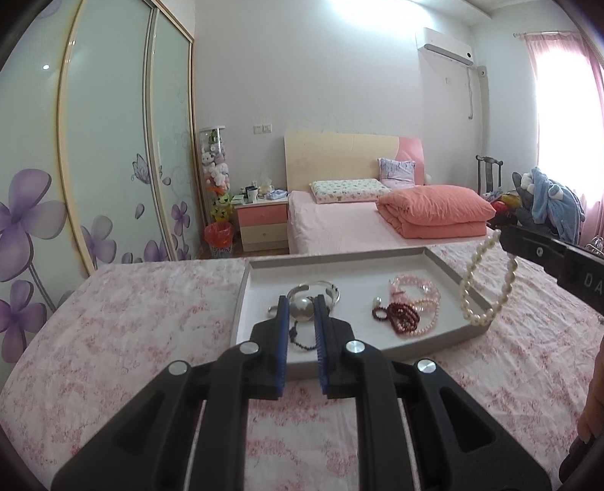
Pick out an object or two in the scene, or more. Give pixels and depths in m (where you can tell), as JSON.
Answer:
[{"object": "pink floral cover", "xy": [151, 321], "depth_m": 0.287}, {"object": "dark red bead bracelet", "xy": [403, 317]}, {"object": "silver bangle", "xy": [314, 289]}, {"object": "folded orange duvet", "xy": [435, 210], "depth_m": 1.149}, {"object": "pink bead bracelet", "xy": [414, 287]}, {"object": "white pearl necklace", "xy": [489, 283]}]

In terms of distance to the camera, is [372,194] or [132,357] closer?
[132,357]

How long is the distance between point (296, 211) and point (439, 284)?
146.9 centimetres

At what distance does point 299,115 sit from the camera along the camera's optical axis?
202.4 centimetres

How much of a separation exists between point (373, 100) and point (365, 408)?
2588mm

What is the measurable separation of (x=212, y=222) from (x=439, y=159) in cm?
268.6

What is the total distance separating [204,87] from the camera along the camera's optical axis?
1.777 m

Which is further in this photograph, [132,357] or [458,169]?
[458,169]

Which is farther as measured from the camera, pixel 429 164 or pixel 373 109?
pixel 429 164

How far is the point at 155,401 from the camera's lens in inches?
1.90

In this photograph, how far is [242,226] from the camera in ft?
6.736

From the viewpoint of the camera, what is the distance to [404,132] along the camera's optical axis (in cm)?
216.3

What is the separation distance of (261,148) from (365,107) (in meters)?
1.151

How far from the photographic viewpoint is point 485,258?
0.409 m

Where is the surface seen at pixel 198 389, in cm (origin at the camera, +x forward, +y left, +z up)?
(6.1, 3.4, -4.7)

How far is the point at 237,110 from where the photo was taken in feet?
6.337

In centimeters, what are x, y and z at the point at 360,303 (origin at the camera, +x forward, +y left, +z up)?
(32.0, -8.4, -8.3)

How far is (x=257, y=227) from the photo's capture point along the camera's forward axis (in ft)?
6.774
